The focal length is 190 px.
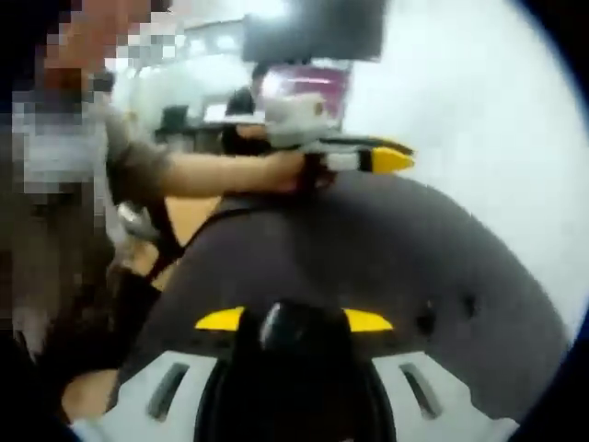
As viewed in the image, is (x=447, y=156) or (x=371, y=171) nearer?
(x=371, y=171)

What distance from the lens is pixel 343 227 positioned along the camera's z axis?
246 mm

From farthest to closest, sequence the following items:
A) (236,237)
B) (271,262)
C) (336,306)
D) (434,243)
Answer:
(434,243) → (236,237) → (271,262) → (336,306)

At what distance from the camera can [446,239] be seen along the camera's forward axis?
0.257 m

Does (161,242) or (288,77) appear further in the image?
(288,77)

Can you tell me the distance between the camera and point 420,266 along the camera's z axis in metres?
0.190

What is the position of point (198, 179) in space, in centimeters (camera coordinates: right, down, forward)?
(-15.4, -6.8, 27.5)

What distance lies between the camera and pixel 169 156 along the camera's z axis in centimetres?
26.9

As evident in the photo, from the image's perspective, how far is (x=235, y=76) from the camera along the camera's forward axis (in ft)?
5.980

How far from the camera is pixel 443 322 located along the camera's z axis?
0.119m

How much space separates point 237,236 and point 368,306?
14.6 cm

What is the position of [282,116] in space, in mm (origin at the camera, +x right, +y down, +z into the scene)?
(-16, -125, 206)

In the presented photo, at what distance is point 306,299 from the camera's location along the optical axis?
0.142m

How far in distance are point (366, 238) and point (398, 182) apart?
41.8cm

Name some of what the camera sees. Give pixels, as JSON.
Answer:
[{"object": "black case", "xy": [294, 336]}]

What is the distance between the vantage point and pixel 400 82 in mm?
812

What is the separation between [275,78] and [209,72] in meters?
2.000

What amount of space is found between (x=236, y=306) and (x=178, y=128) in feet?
7.717
